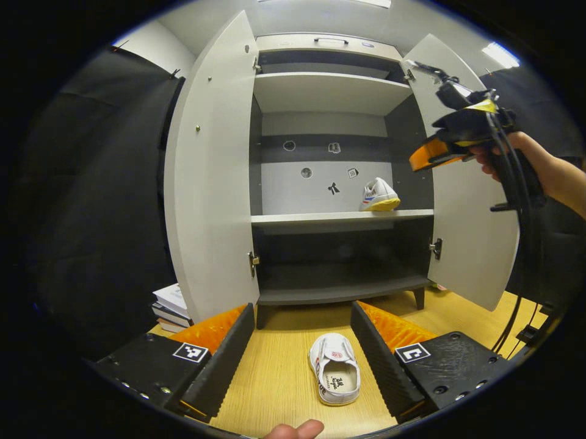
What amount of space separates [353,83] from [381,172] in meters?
0.36

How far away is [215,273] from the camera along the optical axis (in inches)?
9.02

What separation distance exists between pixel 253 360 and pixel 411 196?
25.17 inches

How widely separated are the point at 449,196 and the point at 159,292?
0.80m

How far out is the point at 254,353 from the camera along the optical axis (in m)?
0.33

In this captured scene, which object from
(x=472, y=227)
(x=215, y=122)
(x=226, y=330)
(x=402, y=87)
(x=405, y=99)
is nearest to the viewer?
(x=226, y=330)

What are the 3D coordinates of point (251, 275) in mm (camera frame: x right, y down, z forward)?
(-86, 130, 379)

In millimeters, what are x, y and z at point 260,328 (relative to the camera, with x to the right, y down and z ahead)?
(-89, 318, 429)

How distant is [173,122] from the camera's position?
149mm

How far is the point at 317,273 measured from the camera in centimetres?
52.6

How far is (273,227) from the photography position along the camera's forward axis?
643 millimetres

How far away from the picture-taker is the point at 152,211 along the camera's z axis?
2.266 feet

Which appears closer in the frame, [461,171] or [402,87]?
[461,171]

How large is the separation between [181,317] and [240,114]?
1.792ft

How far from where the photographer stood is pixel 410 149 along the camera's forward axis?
0.46m

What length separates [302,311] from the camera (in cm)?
51.2

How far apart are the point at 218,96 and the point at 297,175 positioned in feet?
1.47

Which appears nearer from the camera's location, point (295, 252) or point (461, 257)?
point (461, 257)

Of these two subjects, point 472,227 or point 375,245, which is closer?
point 472,227

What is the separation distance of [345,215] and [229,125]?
0.29 metres

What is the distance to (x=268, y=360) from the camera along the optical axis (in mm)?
308

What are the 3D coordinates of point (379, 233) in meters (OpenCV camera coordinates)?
(0.302, 0.054, 0.630)

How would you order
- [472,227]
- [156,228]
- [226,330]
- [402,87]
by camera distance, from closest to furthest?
[226,330], [472,227], [402,87], [156,228]
